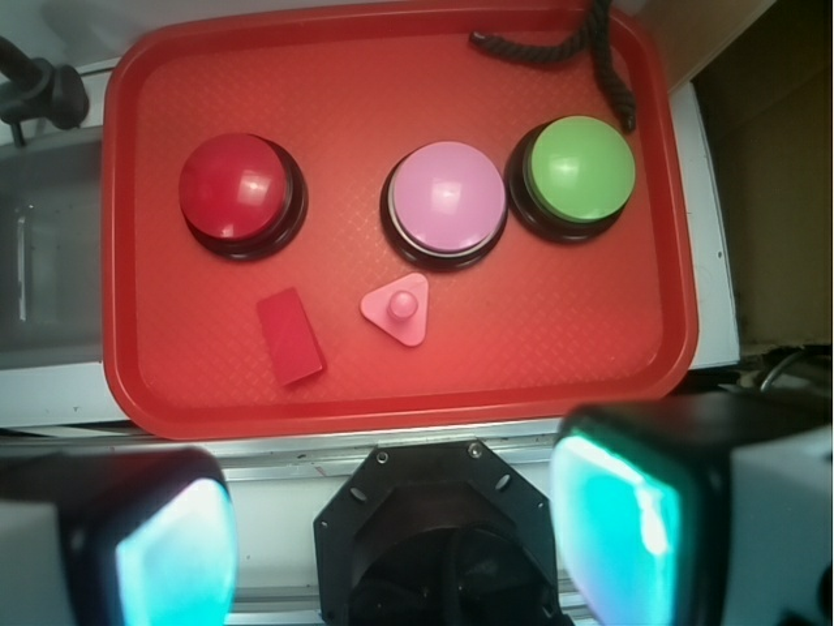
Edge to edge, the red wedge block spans 3.3 centimetres.
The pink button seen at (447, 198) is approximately 7.5 centimetres in width.
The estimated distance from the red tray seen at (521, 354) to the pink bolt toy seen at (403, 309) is 9.0 centimetres.
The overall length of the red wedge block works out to 6.0 centimetres.
